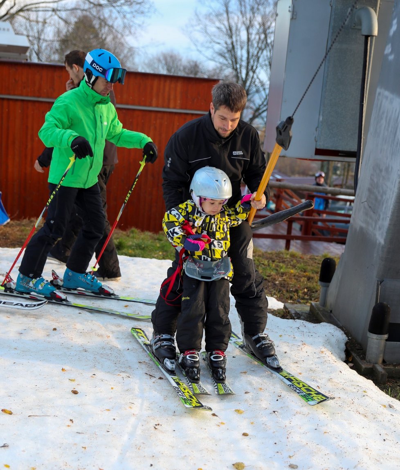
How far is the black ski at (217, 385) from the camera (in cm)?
328.5
